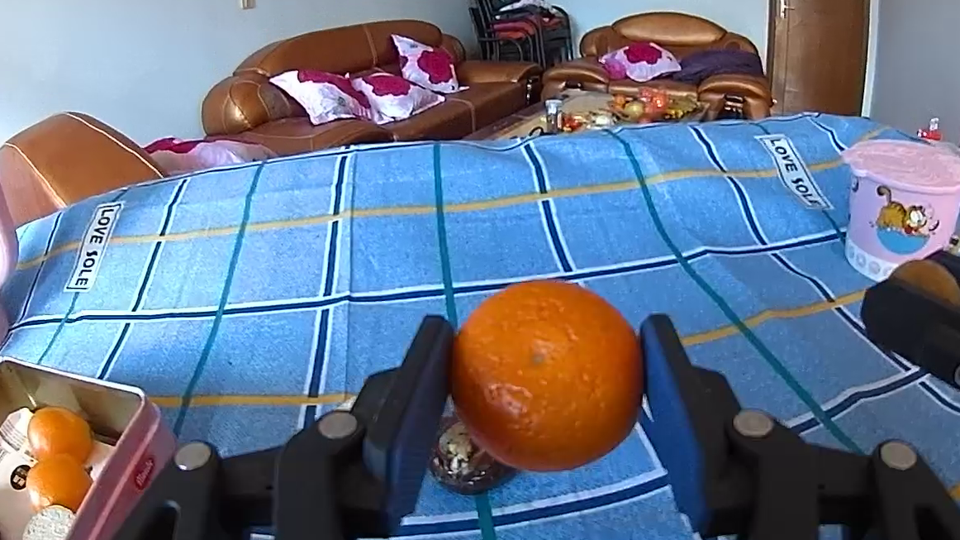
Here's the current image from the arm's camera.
Is the breadth of the orange at pixel (548, 360) smaller than 0.026 m? Answer: no
which one is more distant the orange at pixel (548, 360) or the pink tin at pixel (906, 192) Answer: Looking at the orange at pixel (548, 360) and the pink tin at pixel (906, 192), the one further back is the pink tin.
